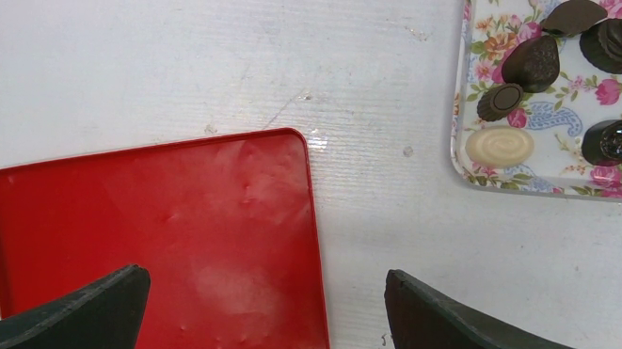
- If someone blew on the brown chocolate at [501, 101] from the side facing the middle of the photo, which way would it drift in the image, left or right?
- Right.
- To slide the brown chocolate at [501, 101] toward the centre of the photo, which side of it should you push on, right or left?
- Right.
